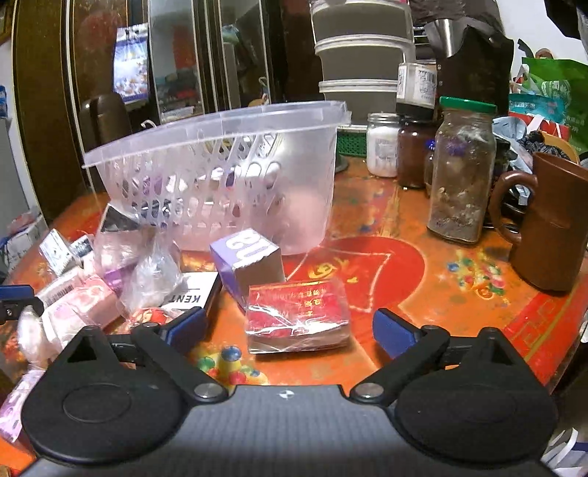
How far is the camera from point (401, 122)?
35.3 centimetres

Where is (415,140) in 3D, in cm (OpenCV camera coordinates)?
(17.7, -15.1, 34.2)

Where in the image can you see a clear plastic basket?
(221, 121)

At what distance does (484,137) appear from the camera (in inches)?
7.44

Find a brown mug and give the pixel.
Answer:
(548, 224)

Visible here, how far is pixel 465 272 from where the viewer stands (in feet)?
0.692

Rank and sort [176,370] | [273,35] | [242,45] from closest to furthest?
[176,370]
[273,35]
[242,45]

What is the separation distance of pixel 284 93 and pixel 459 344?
1358 millimetres

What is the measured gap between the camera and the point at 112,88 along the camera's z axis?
0.794 metres

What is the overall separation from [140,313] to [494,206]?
0.293 metres

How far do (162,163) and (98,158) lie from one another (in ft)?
0.267

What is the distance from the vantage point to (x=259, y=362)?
0.530 ft

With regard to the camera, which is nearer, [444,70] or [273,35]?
[444,70]

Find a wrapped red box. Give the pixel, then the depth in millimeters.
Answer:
(298, 316), 157 millimeters

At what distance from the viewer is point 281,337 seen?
0.492 feet

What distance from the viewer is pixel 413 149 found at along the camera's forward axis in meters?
0.350

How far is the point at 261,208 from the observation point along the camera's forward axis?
0.227m

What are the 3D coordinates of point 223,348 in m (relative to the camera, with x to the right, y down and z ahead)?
(-0.047, 0.070, 0.174)

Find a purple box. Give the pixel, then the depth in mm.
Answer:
(246, 257), 189 mm

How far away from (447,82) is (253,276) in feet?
1.333

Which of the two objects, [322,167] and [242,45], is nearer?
[322,167]

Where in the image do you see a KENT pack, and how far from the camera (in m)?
(195,294), 0.189 m
